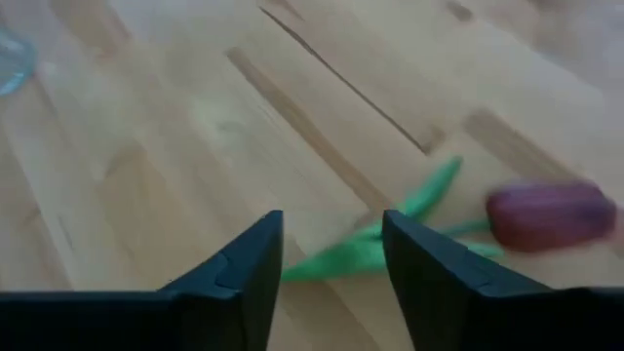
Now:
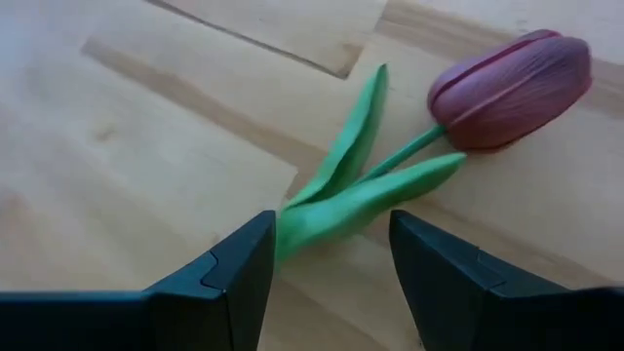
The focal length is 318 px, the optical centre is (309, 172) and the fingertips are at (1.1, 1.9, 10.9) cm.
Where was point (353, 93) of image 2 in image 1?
[430, 168]
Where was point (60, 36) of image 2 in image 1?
[212, 38]
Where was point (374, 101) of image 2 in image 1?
[445, 183]
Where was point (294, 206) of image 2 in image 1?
[364, 239]
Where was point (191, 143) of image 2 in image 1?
[291, 159]
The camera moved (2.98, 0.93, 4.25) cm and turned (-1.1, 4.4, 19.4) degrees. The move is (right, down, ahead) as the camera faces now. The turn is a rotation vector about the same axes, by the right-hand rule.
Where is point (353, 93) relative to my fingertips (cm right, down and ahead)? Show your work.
In image 1: (430, 168)
Lens distortion: small
Without the rotation = (430, 168) rotated by (1.1, -4.4, -19.4) degrees = (394, 127)
Disparity in x = 394 − 353 = 41 px
Pixels from centre = 394 − 309 = 85 px
Depth = (focal length × move right − pixels from centre × move ahead) ÷ disparity = (318 × 2.98 − 85 × 4.25) ÷ 41 = (947.64 − 361.25) ÷ 41 = 586.39 ÷ 41 = 14.3 cm
Right of the camera = (x − centre x) × depth ÷ focal length = (353 − 309) × 14.3 ÷ 318 = 2.0 cm
Down from the camera = (y − centre y) × depth ÷ focal length = (93 − 172) × 14.3 ÷ 318 = -3.6 cm
Offset = (right, down, depth) − fingertips = (2.0, -3.6, 14.3) − (1.1, 1.9, 10.9) = (0.9, -5.5, 3.4) cm
If I closed now, would that point be between the fingertips? no
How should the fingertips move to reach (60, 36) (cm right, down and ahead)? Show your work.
In image 1: (212, 38)
Lens distortion: small
Without the rotation = (212, 38) rotated by (1.1, -4.4, -19.4) degrees = (142, 72)
Disparity in x = 142 − 60 = 82 px
Pixels from centre = 142 − 309 = -167 px
Depth = (focal length × move right − pixels from centre × move ahead) ÷ disparity = (318 × 2.98 − (-167) × 4.25) ÷ 82 = (947.64 − (-709.75)) ÷ 82 = 1657.39 ÷ 82 = 20.2 cm
Right of the camera ≈ -16.0 cm
Down from the camera ≈ -8.7 cm
Offset = (right, down, depth) − fingertips = (-16.0, -8.7, 20.2) − (1.1, 1.9, 10.9) = (-17.1, -10.6, 9.3) cm
If I closed now, would that point be between the fingertips? no
